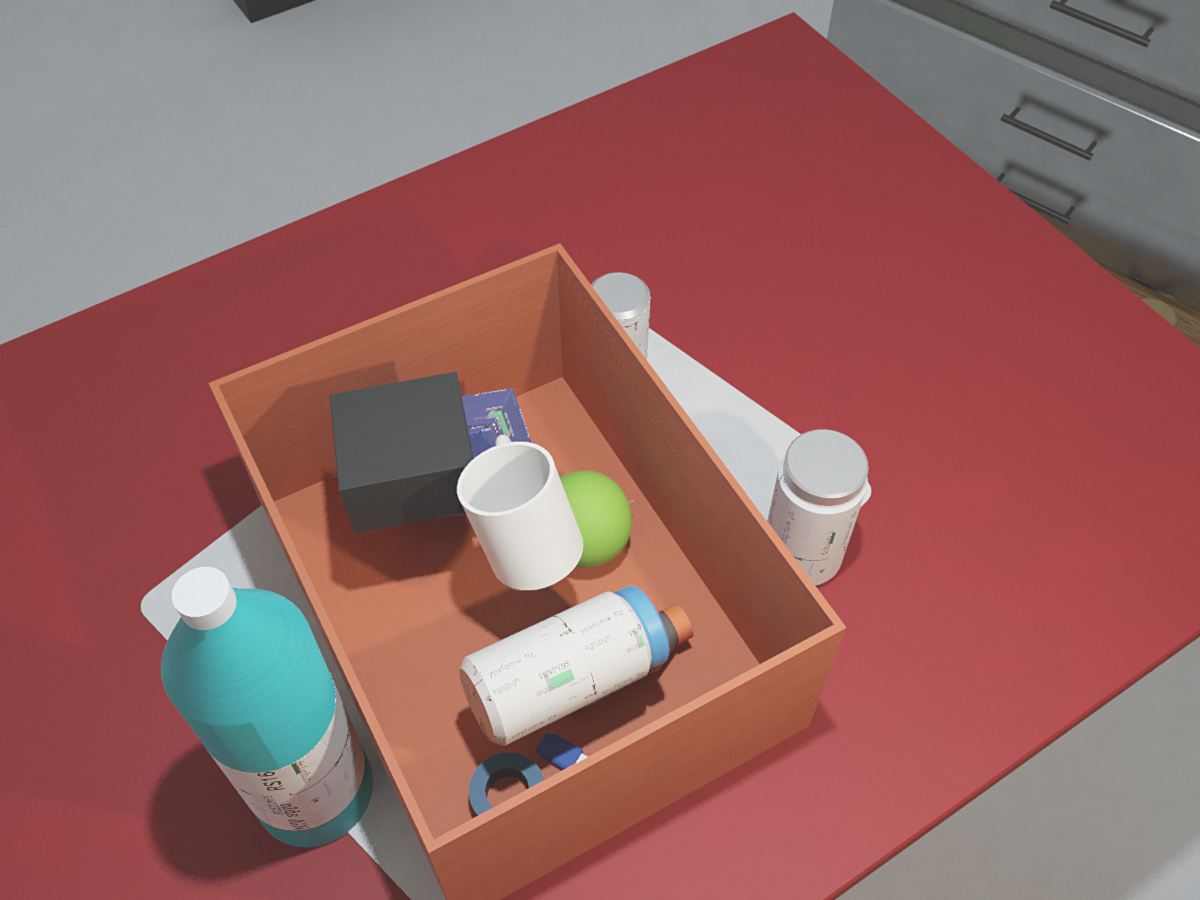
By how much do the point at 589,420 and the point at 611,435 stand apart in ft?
0.136

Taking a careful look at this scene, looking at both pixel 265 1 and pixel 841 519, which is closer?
pixel 841 519

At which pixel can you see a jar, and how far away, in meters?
[563, 663], 0.823 meters

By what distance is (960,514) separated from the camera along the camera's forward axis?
1036 millimetres

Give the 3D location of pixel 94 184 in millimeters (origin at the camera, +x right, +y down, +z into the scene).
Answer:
(-1058, -556, 2498)

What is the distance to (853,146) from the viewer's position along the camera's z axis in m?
1.307

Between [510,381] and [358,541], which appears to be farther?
[510,381]

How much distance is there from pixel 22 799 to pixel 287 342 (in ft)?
1.521

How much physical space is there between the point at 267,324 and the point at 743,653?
56.1 centimetres

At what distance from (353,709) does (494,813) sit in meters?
0.253

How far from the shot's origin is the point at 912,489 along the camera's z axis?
41.38 inches

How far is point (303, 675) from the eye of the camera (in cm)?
69.6

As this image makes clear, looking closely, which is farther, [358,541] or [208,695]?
[358,541]

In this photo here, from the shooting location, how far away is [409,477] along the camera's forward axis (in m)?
0.850

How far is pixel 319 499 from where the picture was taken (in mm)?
1038

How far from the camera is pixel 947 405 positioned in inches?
43.47

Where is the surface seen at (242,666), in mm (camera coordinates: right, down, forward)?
(-199, 121, 665)

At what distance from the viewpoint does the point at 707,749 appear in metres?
0.831

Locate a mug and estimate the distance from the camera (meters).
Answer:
(525, 531), 0.819 meters
